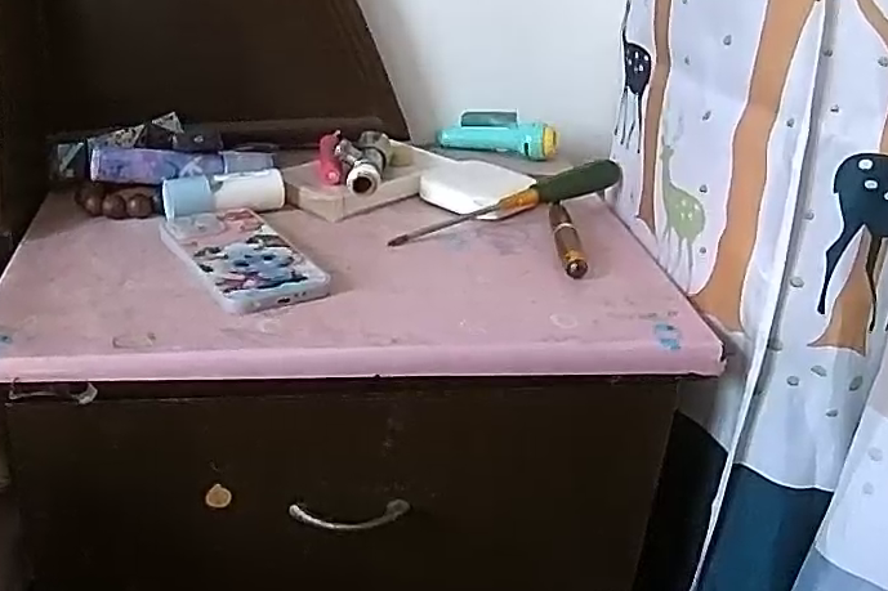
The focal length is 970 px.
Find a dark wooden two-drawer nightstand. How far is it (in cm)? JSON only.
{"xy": [335, 540], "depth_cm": 64.8}
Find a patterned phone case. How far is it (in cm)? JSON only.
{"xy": [242, 260], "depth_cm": 64.9}
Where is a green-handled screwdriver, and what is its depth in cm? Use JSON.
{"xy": [587, 179], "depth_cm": 74.2}
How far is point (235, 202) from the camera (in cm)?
73.3
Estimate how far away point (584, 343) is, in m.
0.580
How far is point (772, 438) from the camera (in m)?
0.612
